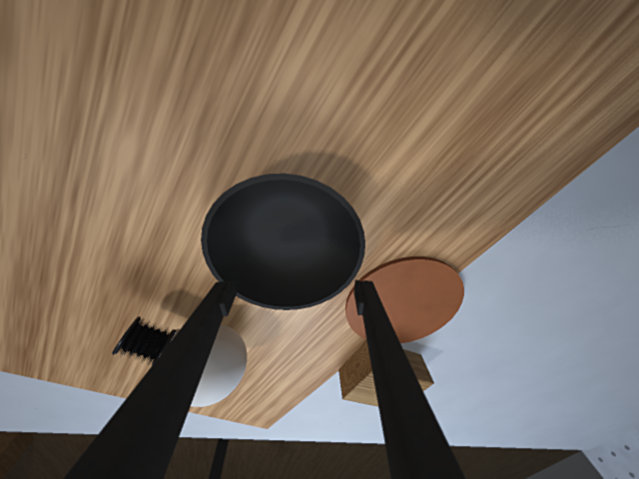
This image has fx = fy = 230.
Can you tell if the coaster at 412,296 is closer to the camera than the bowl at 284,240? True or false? false
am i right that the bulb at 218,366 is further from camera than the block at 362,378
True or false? false
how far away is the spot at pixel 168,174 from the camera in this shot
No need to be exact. about 13 cm
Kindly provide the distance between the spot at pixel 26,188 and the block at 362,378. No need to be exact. about 26 cm
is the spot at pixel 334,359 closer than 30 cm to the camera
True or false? true
